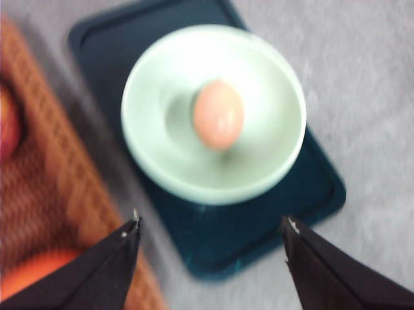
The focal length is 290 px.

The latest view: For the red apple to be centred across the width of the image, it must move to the right.
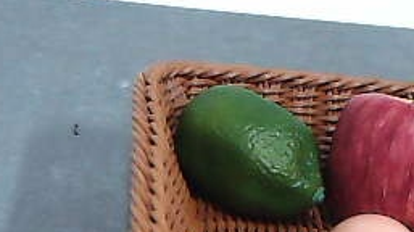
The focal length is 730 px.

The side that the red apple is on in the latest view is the right.
